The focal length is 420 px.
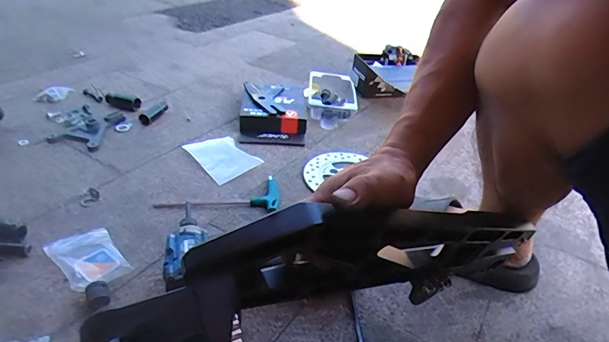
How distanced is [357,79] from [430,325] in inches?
27.86

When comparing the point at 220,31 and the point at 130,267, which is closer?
the point at 130,267

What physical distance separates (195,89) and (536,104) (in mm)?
841

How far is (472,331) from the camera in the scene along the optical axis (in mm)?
527

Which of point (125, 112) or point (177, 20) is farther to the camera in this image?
point (177, 20)

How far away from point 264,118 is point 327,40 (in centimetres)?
64.3

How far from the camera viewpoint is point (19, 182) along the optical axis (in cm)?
66.8

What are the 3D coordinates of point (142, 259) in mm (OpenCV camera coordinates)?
(-218, 120, 570)

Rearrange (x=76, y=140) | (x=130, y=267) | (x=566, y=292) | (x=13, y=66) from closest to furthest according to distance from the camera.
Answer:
(x=130, y=267) → (x=566, y=292) → (x=76, y=140) → (x=13, y=66)

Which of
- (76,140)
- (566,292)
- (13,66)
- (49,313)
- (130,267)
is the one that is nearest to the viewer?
(49,313)

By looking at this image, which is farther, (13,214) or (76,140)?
(76,140)

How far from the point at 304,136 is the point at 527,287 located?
48.8cm

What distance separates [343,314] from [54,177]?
0.510 m

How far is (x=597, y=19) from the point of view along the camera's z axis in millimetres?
264

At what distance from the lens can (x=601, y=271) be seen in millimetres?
637

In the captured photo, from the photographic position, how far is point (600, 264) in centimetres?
65.4

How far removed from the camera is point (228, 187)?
0.722 metres

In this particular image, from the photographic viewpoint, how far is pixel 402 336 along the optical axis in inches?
20.18

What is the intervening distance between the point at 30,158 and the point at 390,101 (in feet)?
2.547

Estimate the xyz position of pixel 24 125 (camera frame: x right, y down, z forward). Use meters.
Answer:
(-0.518, -0.085, 0.785)

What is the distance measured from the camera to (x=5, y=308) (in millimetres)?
484

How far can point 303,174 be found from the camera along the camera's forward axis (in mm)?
771

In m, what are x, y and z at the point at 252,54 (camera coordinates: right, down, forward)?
(-0.163, -0.366, 1.330)
